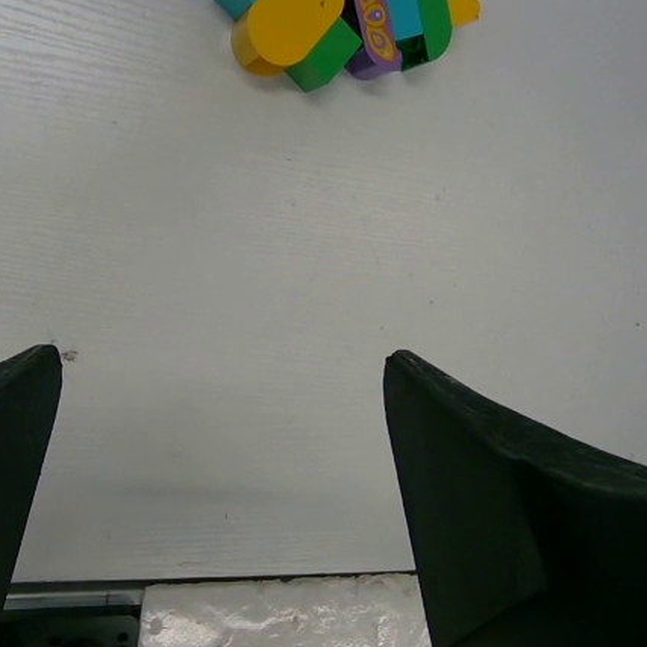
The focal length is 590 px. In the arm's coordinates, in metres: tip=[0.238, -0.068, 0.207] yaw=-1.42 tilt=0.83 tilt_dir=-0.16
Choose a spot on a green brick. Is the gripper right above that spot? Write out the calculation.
Green brick: at (314, 71)
Going straight down, the gripper lands at: (121, 286)
Offset right in the image ~ 0.100 m
Offset up in the image ~ 0.117 m
Image right, in the arm's axes = (cos(yaw), sin(yaw)) = (cos(-1.42), sin(-1.42)) = (0.150, -0.989)
Image up, in the arm's axes = (-sin(yaw), cos(yaw)) = (0.989, 0.150)
Move = offset right * image right + offset up * image up = 0.100 * (0.150, -0.989) + 0.117 * (0.989, 0.150) = (0.131, -0.081) m
Target = tip + move = (0.238, -0.068) + (0.131, -0.081) = (0.369, -0.149) m
Distance to move = sqrt(0.131**2 + (-0.081)**2) = 0.154 m
Lined up (within 0.02 m)? 0.154 >= 0.02, so no
